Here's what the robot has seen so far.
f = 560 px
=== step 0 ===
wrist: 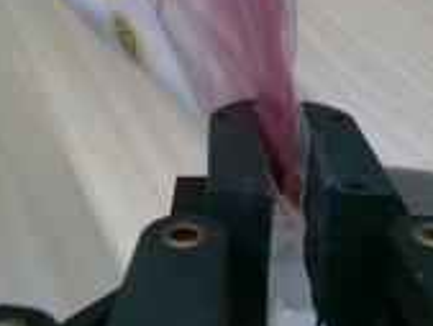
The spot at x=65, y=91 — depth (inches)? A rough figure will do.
13 inches.
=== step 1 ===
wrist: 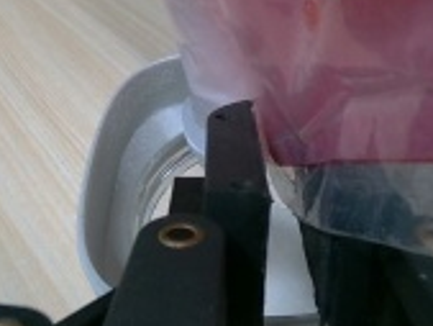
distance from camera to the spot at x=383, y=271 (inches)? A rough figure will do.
3 inches.
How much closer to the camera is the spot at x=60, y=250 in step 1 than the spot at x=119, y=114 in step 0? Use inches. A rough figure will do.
3 inches.
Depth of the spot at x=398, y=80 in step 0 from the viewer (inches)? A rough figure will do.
12 inches.
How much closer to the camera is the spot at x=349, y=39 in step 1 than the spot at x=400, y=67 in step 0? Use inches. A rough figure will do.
10 inches.
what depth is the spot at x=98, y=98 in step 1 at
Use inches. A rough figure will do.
11 inches.
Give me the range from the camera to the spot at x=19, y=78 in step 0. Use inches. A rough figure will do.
14 inches.
